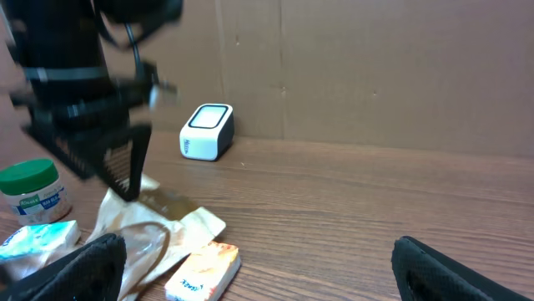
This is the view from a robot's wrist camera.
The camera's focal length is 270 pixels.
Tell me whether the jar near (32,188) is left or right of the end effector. left
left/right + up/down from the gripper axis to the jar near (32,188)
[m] left: 0.324 and down: 0.132
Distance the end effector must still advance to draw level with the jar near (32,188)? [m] 0.241
